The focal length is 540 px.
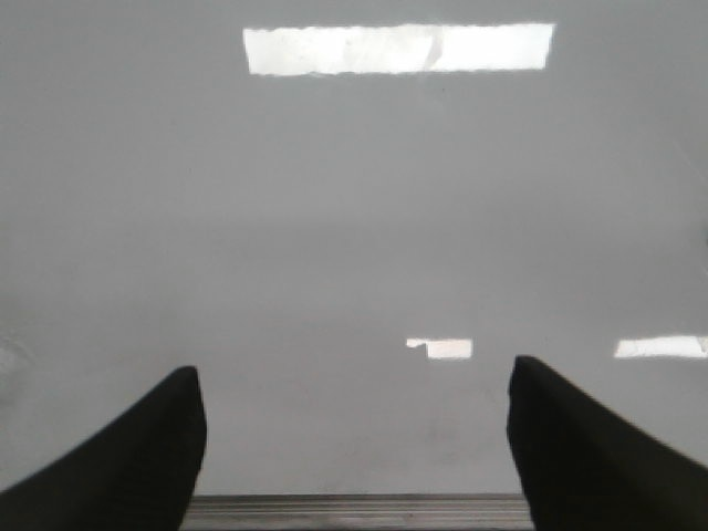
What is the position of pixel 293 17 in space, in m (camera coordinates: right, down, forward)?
(-0.037, -0.134, 0.309)

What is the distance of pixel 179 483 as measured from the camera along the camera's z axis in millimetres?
99

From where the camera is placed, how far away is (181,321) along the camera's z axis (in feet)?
0.995

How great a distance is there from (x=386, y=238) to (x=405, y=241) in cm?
1.1

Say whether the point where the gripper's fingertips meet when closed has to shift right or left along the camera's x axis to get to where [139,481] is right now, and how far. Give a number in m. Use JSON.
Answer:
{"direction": "left", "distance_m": 0.034}

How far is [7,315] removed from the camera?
0.302m

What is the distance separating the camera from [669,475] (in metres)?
0.072

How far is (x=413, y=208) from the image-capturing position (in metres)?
0.306

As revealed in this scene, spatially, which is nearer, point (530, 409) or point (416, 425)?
point (530, 409)

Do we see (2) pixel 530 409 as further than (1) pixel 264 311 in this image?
No

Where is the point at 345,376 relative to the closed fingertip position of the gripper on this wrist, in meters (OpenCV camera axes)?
(-0.008, 0.037, 0.185)

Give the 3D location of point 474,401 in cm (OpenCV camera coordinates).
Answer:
(6.4, 8.2, 30.2)

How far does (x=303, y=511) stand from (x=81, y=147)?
237 mm

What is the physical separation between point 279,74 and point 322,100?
0.028m

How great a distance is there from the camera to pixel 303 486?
11.83 inches

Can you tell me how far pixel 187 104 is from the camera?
0.308m

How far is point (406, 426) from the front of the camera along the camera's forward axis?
30.1cm

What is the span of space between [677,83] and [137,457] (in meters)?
0.337

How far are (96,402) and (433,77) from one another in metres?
0.260

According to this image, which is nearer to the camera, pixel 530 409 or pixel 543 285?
pixel 530 409

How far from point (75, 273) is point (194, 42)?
5.73 inches

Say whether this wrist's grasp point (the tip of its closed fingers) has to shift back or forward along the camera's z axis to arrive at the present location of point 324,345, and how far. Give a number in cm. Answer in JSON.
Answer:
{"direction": "forward", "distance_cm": 18.5}

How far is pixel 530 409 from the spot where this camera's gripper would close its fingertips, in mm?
35

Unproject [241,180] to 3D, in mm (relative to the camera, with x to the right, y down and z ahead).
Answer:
(-66, -41, 307)

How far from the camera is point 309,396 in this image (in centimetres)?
30.1
